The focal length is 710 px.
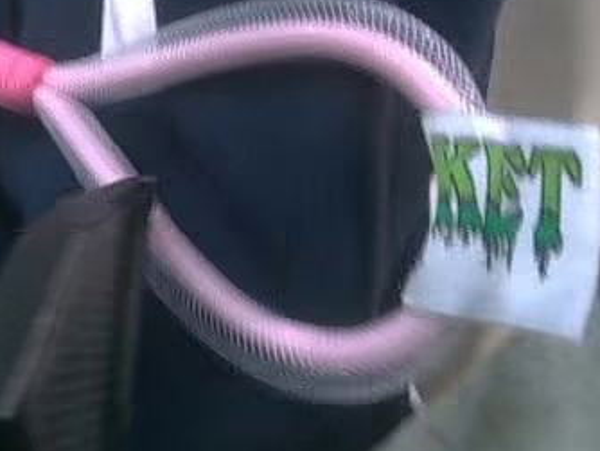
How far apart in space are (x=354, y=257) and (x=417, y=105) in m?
0.026

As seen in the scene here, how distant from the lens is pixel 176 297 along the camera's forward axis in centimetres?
10.9

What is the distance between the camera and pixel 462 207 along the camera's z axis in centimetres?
9.2

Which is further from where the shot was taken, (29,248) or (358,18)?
(358,18)

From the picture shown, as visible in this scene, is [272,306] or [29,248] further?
[272,306]

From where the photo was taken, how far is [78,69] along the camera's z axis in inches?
4.66

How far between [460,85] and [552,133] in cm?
1.8

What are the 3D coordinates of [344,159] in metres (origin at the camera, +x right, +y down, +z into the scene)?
(0.007, -0.011, 0.112)

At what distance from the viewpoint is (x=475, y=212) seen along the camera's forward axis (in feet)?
0.300

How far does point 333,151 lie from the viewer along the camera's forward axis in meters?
0.112

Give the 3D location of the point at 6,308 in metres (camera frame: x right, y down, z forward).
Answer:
(-0.027, 0.008, 0.066)

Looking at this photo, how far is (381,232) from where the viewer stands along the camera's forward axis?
111 mm

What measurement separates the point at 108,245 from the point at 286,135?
4.1 cm

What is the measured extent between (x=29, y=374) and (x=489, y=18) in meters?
0.100

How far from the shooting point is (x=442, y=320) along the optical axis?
9.7cm

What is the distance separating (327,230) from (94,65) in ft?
0.160

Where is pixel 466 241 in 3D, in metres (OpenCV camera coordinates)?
(0.021, 0.002, 0.092)

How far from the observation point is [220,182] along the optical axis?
0.114 meters

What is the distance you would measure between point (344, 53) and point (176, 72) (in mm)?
28

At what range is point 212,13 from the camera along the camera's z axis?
11.7cm
